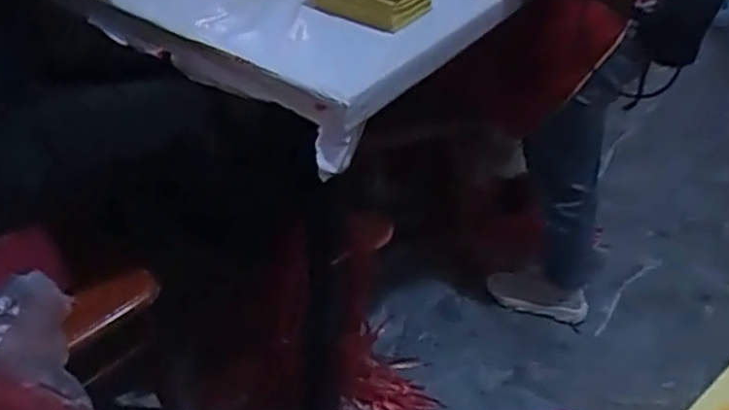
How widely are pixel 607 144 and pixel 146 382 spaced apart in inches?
61.95

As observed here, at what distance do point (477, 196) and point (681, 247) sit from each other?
22.30 inches

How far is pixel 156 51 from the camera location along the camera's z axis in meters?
1.16

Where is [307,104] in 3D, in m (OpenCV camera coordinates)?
(-0.083, -0.145, 1.039)

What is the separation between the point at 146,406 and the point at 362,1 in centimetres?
97.2

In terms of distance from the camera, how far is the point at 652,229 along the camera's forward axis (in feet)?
6.60

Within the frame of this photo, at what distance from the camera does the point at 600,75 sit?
4.280ft

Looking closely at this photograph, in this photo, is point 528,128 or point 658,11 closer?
point 658,11

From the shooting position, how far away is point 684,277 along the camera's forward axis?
193.3cm

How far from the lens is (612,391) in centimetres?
167.9

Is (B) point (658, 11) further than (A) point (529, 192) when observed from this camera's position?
No

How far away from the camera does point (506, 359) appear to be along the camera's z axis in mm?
1692

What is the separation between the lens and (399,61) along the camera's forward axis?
1.10 meters

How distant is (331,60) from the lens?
1.18m

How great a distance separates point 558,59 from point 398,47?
1.127ft

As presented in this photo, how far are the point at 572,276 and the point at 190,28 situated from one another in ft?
3.23

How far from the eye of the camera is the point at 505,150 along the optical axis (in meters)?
1.64

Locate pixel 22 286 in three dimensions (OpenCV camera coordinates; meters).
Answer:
(-0.482, 0.115, 0.975)

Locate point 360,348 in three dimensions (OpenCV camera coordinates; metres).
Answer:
(-0.013, 0.325, 1.656)

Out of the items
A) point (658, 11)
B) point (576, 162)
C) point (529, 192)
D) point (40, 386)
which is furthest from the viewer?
point (529, 192)

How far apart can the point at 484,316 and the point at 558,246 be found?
10.47 inches

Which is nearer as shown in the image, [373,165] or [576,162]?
[576,162]

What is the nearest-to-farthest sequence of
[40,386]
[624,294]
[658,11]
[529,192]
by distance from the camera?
[40,386] < [658,11] < [529,192] < [624,294]
